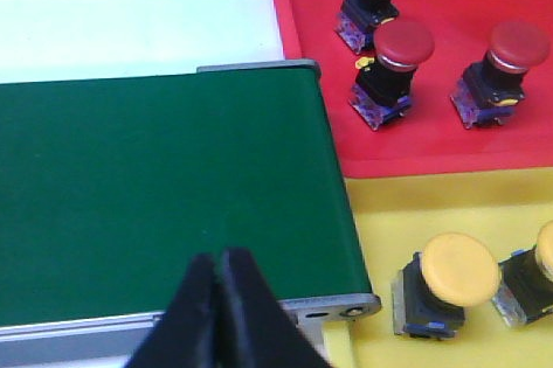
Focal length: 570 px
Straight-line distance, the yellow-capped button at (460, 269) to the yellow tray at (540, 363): 10.4 cm.
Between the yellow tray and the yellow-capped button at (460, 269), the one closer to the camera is the yellow-capped button.
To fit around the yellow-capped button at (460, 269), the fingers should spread 3.6 cm.
